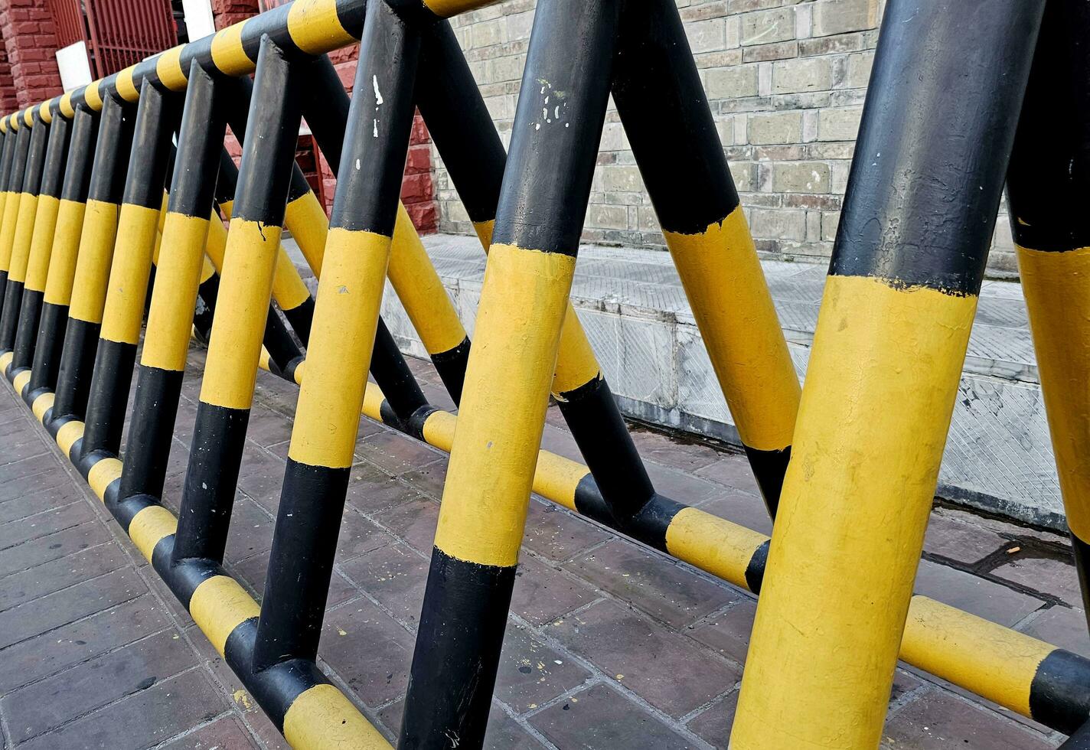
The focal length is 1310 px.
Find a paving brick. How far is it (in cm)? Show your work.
Location: (645, 659)
Opposite edges: (558, 621), (724, 691)
Size in the image = √((724 − 558)² + (691 − 621)²) = 180 px
Physical size ≈ 25.4 cm
Distance from the camera = focal length × physical size ÷ size in the image = 1310 × 25.4 ÷ 180 = 184.9 cm
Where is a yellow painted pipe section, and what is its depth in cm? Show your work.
Location: (505, 405)
Opposite edges: (474, 562), (533, 249)
Size in the image = √((533 − 474)² + (562 − 249)²) = 319 px
Physical size ≈ 30.4 cm
Distance from the camera = focal length × physical size ÷ size in the image = 1310 × 30.4 ÷ 319 = 124.8 cm
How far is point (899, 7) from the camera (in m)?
1.010
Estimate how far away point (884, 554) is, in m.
1.018
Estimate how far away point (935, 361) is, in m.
1.007
